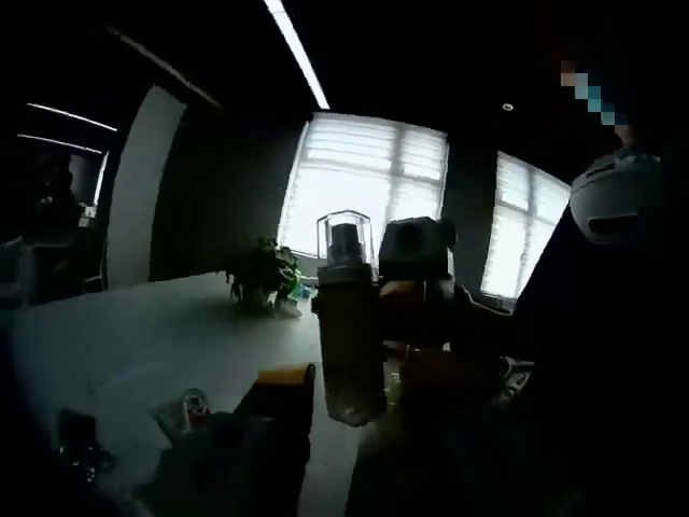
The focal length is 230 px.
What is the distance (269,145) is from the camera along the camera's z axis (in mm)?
2495

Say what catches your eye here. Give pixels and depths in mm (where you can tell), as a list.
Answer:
- white table (129,345)
- potted plant (258,279): 978 mm
- pale bottle (347,334): 117 mm

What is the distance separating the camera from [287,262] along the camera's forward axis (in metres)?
1.156

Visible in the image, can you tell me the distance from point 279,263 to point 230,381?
65.8 centimetres

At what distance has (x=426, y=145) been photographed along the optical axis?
2.321 metres

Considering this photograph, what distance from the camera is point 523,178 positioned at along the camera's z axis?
2.120 meters

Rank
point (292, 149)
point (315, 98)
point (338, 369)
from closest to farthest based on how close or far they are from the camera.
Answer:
point (338, 369) < point (315, 98) < point (292, 149)

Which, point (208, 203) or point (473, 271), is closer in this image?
point (473, 271)

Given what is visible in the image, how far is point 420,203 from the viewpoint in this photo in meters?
2.384

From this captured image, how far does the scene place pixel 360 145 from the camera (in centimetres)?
244.0

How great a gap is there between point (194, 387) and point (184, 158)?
3724mm

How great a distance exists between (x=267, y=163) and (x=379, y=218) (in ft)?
5.023

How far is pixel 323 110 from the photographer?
2408 mm

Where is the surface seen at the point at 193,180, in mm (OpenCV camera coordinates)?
(-2312, -1166, 2655)

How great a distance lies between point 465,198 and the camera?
2.257 m

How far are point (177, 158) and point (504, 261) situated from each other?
5.007m

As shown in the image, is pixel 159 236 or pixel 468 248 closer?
pixel 468 248

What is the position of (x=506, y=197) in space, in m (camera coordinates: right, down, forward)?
(1.907, -0.739, 2.188)
